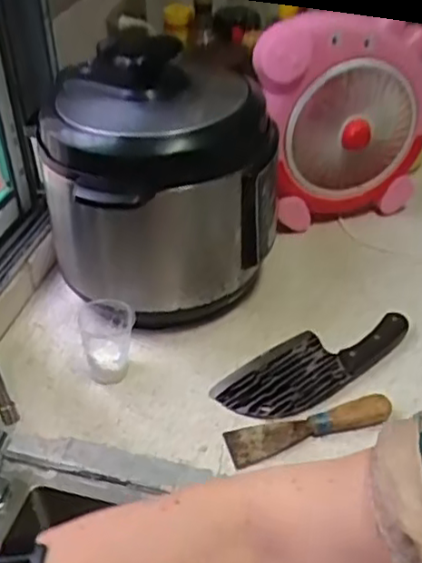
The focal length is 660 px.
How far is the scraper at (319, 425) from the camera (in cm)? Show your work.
Edge pixels: (228, 451), (391, 409)
True size across the view ≈ 17.6 cm
Apparent size = √((391 - 228)² + (451 - 409)²) = 168 px
Distance = focal length · true size / apparent size = 660 · 17.6 / 168 = 69.1 cm
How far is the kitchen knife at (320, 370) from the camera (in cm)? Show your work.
Edge pixels: (230, 411), (402, 314)
True size across the view ≈ 22.8 cm
Apparent size = √((402 - 230)² + (411 - 314)²) = 197 px
Distance = focal length · true size / apparent size = 660 · 22.8 / 197 = 76.4 cm
